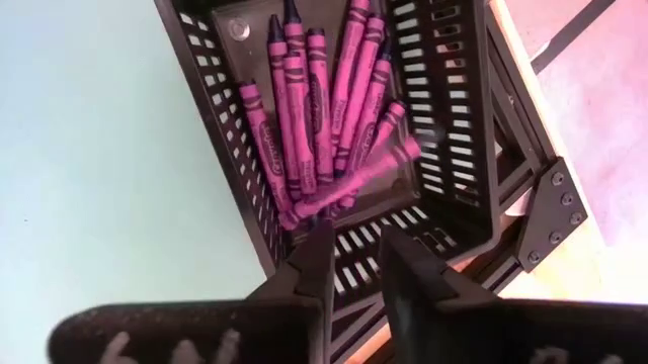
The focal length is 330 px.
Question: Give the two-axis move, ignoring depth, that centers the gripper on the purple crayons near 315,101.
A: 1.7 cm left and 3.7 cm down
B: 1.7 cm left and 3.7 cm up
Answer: B

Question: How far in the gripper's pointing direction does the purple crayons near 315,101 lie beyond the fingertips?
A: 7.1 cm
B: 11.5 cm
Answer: A

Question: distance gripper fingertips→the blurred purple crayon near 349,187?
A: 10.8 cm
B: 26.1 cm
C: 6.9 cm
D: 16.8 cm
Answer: C

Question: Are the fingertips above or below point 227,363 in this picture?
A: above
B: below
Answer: A

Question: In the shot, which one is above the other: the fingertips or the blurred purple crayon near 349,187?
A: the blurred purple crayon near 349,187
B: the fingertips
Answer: A

